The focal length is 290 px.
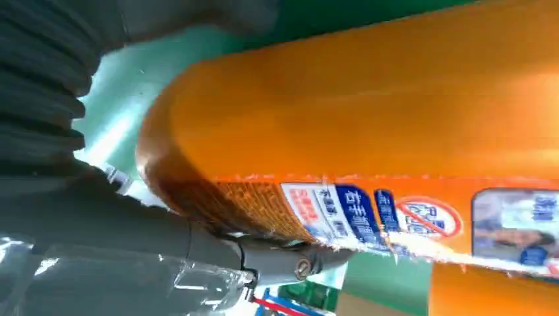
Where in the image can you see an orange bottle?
[368,124]

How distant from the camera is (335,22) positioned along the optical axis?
10.2 centimetres

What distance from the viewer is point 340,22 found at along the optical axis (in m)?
0.10

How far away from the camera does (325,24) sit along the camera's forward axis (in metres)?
0.10

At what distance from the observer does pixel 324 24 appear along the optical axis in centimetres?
10.4
